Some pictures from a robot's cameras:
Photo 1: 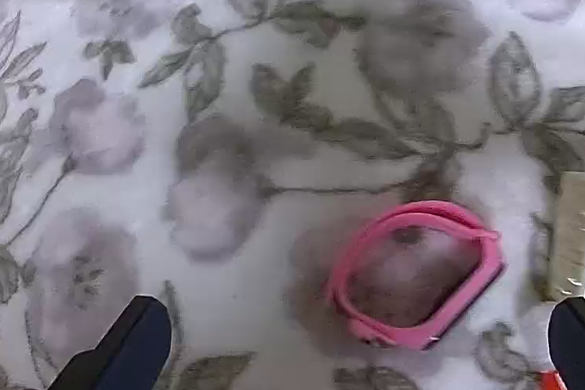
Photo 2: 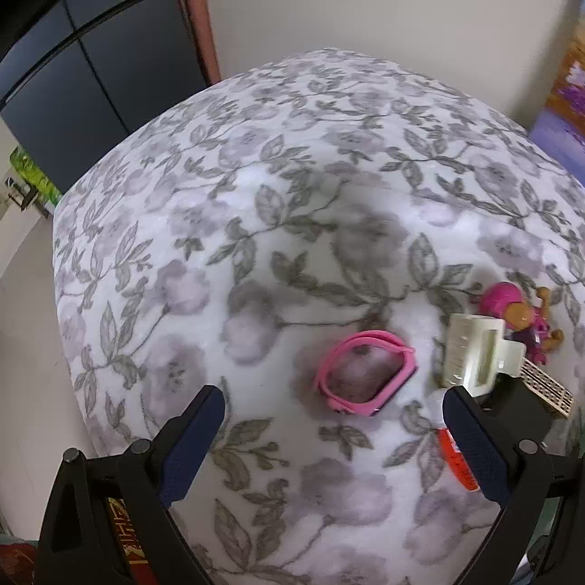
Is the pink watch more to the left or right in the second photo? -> Right
